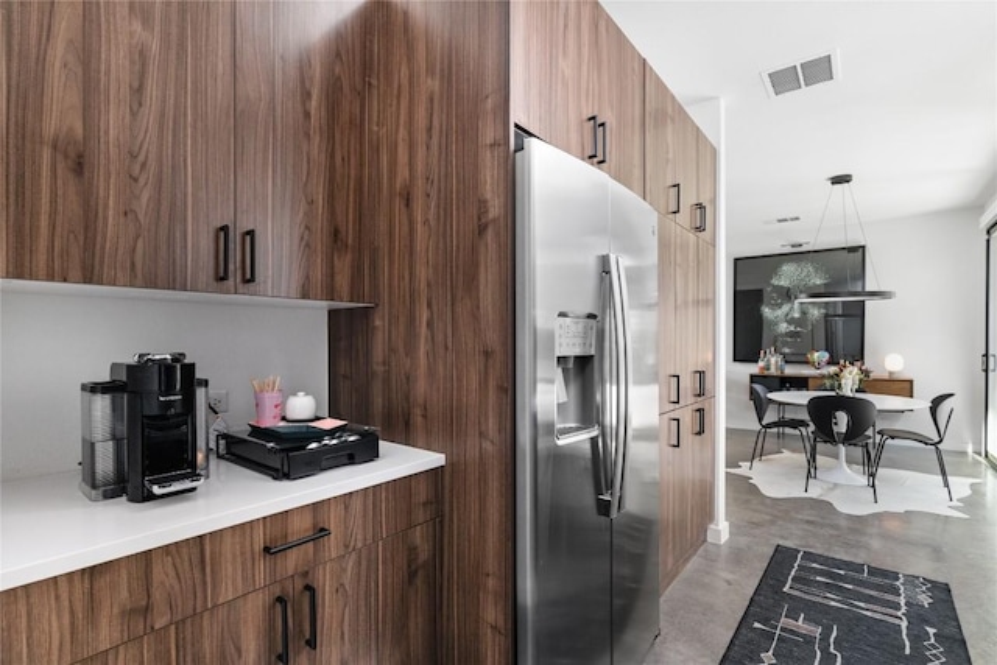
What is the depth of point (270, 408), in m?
1.770
